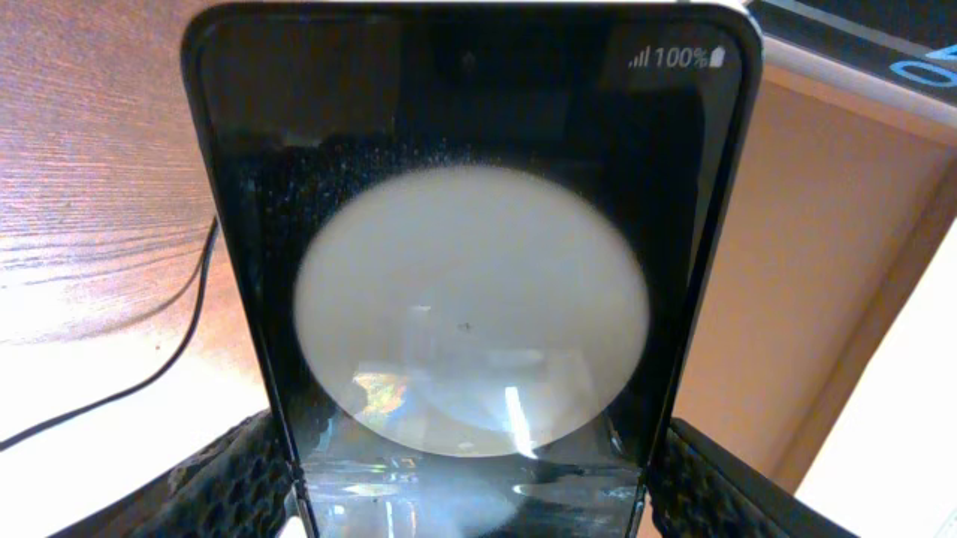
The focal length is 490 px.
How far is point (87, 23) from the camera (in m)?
0.221
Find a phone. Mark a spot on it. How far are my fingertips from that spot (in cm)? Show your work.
Where the fingertips would meet: at (474, 441), depth ≈ 9.5 cm
Phone: at (470, 154), depth ≈ 6.7 cm
Forward = object depth − fingertip depth = 6.7 − 9.5 = -2.8 cm
Right of the fingertips ≈ 0.0 cm
Down from the fingertips ≈ -5.0 cm
Total distance = √(forward² + right² + down²) = √((-2.8)² + 0.0² + (-5.0)²) = 5.7 cm
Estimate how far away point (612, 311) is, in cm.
7.7
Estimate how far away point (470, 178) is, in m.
0.069
